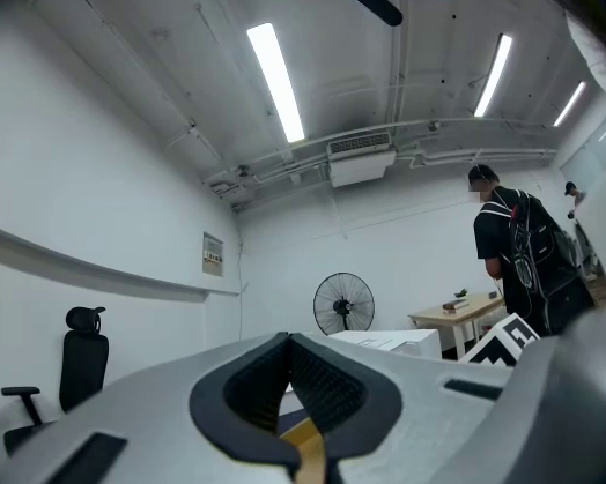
In terms of distance to the camera, between the surface at (444, 175) and the surface at (215, 319) the larger belongs to the surface at (444, 175).
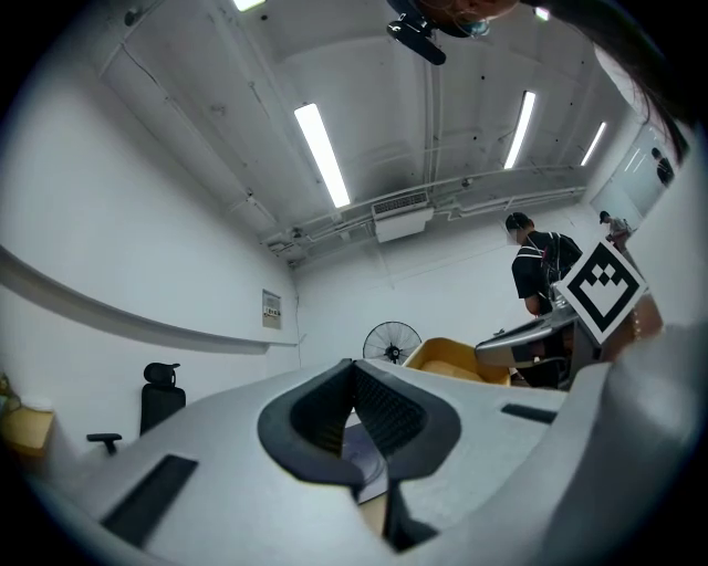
In terms of distance to the camera, between the surface at (474, 200) and the surface at (443, 149) the larger belongs to the surface at (474, 200).
